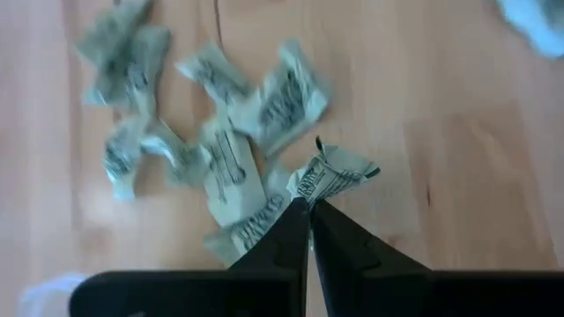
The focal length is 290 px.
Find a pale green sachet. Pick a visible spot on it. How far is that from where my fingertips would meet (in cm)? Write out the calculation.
Where the fingertips would meet: pixel (311, 210), depth ~ 11.0 cm
Pale green sachet: pixel (283, 109), depth ~ 13.8 cm
Forward = object depth - fingertip depth = 13.8 - 11.0 = 2.8 cm
Right of the fingertips ~ -1.1 cm
Down from the fingertips ~ -4.4 cm
Distance = sqrt(forward**2 + right**2 + down**2) = sqrt(2.8**2 + (-1.1)**2 + (-4.4)**2) = 5.3 cm
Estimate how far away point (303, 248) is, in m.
0.068
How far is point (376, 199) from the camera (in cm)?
12.9
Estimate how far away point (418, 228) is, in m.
0.122
